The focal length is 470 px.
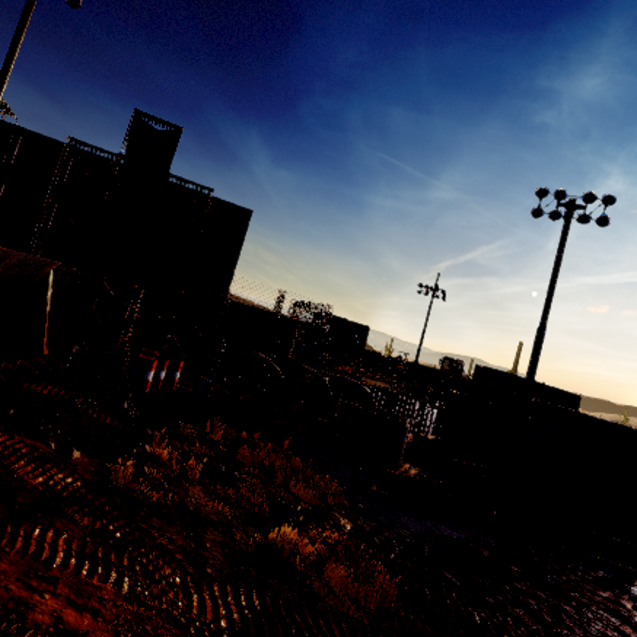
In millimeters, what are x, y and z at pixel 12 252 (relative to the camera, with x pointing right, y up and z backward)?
(-5797, 1250, -8201)

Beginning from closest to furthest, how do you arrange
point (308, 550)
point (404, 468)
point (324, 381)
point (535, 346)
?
point (308, 550)
point (404, 468)
point (324, 381)
point (535, 346)

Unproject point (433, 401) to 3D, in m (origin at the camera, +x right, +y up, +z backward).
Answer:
(9.80, -6.95, -42.85)

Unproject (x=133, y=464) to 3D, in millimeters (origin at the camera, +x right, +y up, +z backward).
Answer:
(-2868, -2209, -7177)

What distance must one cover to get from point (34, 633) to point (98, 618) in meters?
0.57

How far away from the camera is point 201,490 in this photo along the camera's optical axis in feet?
25.5

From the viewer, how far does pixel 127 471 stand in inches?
267

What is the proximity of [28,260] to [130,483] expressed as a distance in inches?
206

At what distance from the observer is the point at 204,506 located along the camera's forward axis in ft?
23.3

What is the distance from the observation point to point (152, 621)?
14.7 feet

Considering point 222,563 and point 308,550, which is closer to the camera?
point 222,563

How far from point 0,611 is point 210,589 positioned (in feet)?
6.91

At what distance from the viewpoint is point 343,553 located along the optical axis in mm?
7235

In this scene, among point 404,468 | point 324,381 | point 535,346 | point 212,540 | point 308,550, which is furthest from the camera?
point 535,346

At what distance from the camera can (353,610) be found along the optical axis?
19.4 feet

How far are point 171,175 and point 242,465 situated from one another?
3222 centimetres

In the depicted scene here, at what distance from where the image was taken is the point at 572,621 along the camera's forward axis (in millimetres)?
7714

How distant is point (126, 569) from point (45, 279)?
24.7ft

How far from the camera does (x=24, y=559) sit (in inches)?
183

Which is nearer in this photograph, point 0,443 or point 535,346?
point 0,443

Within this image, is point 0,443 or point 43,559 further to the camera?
point 0,443

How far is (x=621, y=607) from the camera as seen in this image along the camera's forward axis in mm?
8851

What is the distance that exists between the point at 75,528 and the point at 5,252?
17.5ft
